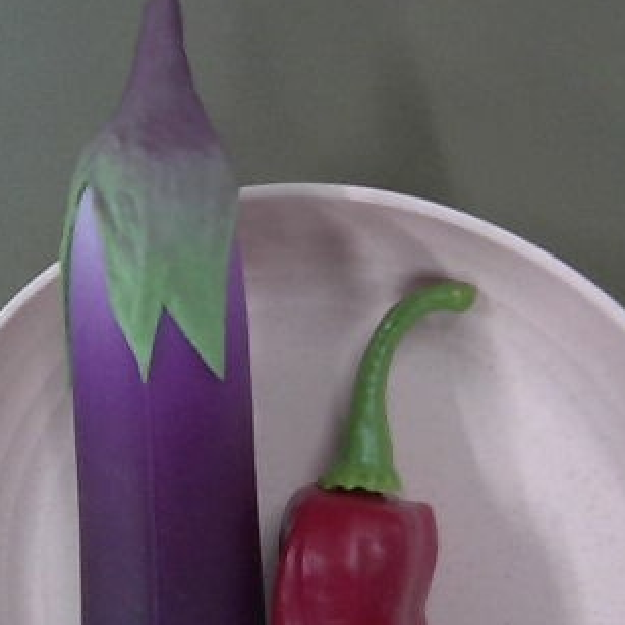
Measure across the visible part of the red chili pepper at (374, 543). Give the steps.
Real size: about 3.5 cm
Edges: (281, 539), (435, 547)
Size in pixels = sqrt((435 - 281)^2 + (547 - 539)^2) = 154 px
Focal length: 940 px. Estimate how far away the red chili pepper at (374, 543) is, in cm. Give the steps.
Depth = focal length * real size / size in pixels = 940 * 3.5 / 154 = 21.4 cm
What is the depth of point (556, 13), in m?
0.232
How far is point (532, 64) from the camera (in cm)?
23.4
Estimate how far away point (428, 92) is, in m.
0.239
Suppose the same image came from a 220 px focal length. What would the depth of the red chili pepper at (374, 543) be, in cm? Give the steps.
Depth = focal length * real size / size in pixels = 220 * 3.5 / 154 = 5.0 cm
